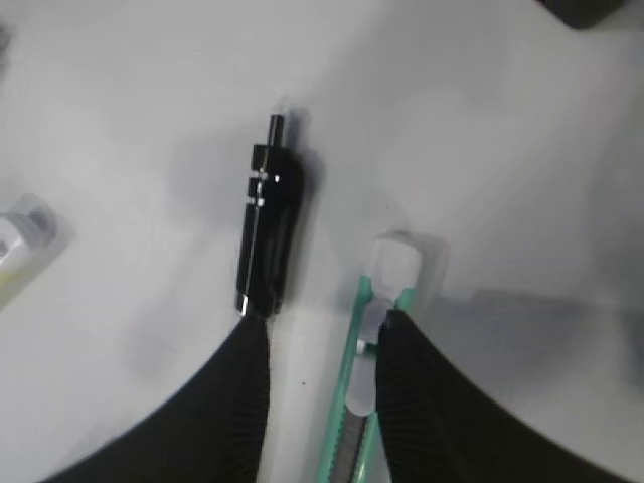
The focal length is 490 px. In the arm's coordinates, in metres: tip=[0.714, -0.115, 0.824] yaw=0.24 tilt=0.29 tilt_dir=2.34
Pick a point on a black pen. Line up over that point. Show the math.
Black pen: pixel (267, 243)
Going straight down, the gripper lands at: (330, 293)
Offset right in the image ≈ -0.018 m
Offset up in the image ≈ 0.016 m
Image right, in the arm's axes = (cos(yaw), sin(yaw)) = (cos(0.24), sin(0.24)) = (0.971, 0.238)
Image up, in the arm's axes = (-sin(yaw), cos(yaw)) = (-0.238, 0.971)
Move = offset right · image right + offset up · image up = -0.018 · (0.971, 0.238) + 0.016 · (-0.238, 0.971) = (-0.021, 0.011) m
Goal = tip + move = (0.714, -0.115) + (-0.021, 0.011) = (0.693, -0.104) m
Length of the move = √((-0.021)² + 0.011²) = 0.024 m
Lined up already (within 0.02 m)? 0.024 ≥ 0.02, so no
